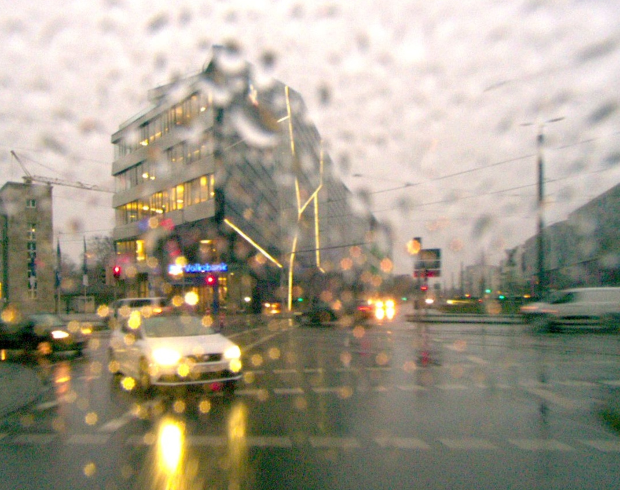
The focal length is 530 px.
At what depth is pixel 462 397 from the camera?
8.88m

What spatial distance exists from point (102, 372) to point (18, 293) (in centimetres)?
5406

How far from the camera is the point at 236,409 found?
7954 millimetres

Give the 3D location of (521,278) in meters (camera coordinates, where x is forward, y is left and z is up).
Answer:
(45.60, -17.15, -2.97)

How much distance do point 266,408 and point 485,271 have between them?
7402cm

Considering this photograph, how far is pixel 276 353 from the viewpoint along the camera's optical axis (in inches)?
611

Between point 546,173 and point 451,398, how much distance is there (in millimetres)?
30439

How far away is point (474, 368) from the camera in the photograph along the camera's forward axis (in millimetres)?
12131

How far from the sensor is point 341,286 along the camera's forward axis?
70.8 m

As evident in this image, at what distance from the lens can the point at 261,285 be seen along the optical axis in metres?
50.1

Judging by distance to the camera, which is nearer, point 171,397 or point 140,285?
point 171,397

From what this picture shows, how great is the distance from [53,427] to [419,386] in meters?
6.47

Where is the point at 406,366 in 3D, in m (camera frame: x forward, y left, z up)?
(12.50, -2.23, -2.89)

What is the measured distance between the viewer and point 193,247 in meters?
58.3

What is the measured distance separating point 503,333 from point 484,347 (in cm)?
647

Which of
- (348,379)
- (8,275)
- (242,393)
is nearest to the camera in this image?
(242,393)

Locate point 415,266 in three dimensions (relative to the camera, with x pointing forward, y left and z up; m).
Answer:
(42.21, -7.97, -1.79)

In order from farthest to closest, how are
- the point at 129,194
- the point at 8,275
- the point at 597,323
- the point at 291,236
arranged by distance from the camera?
the point at 291,236, the point at 129,194, the point at 8,275, the point at 597,323

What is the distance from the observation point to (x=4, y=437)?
6.55 m

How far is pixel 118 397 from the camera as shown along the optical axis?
32.5 feet

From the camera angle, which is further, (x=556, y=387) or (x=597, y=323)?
(x=597, y=323)

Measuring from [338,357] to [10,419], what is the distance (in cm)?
877

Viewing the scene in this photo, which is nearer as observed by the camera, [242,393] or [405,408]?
[405,408]
